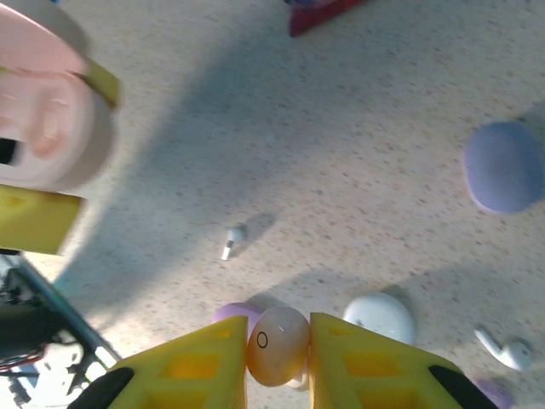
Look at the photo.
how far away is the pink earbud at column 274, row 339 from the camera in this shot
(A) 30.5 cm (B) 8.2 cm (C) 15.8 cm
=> (B)
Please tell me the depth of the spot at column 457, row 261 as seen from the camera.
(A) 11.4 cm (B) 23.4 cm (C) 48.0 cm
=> (B)
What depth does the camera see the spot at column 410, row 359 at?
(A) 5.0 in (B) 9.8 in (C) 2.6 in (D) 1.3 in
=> (C)
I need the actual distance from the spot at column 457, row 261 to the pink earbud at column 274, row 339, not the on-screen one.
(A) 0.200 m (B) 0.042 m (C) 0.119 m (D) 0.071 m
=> (A)
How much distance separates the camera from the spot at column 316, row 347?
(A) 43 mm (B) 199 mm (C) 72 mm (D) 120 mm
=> (C)
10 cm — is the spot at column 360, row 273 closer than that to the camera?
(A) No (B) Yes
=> (A)
